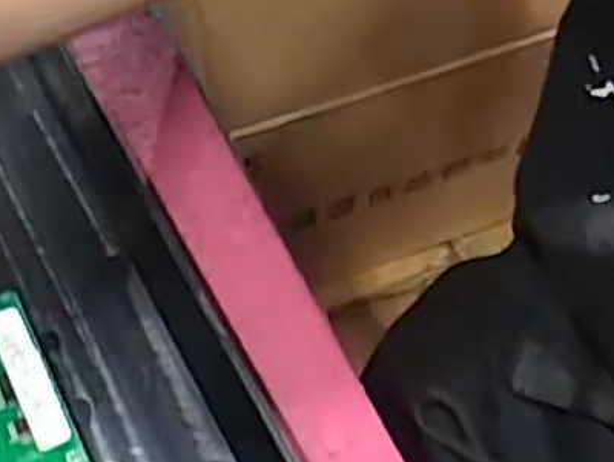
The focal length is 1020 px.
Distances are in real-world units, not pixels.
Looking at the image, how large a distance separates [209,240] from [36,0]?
10.3cm

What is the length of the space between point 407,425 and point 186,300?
213mm

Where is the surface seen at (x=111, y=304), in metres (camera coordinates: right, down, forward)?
(-0.063, 0.024, 0.325)

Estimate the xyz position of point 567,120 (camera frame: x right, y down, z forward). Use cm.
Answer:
(9.7, -4.1, 38.9)

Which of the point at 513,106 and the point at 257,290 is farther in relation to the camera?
the point at 513,106

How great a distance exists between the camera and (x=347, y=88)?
2.280ft

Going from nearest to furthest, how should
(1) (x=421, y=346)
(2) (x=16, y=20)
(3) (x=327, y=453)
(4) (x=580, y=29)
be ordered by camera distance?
(2) (x=16, y=20)
(3) (x=327, y=453)
(4) (x=580, y=29)
(1) (x=421, y=346)

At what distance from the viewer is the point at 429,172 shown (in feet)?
2.711

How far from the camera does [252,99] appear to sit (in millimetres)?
668

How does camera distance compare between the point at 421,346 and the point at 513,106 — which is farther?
the point at 513,106

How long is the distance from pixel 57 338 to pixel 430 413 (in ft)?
0.728

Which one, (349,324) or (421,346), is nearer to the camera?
(421,346)

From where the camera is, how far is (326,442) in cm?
29.8

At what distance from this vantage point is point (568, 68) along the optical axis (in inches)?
14.95

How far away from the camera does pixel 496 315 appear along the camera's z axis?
1.674 feet

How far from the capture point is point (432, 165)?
0.815 meters

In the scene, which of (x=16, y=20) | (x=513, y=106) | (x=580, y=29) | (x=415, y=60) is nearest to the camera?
(x=16, y=20)

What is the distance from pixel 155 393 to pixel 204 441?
0.022m

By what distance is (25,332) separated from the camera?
309 millimetres

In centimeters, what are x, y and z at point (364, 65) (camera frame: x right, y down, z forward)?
(3.8, -11.0, 68.4)

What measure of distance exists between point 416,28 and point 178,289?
40.7 cm

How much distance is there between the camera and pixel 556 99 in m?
0.391

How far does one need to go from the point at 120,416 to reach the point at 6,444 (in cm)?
3.4
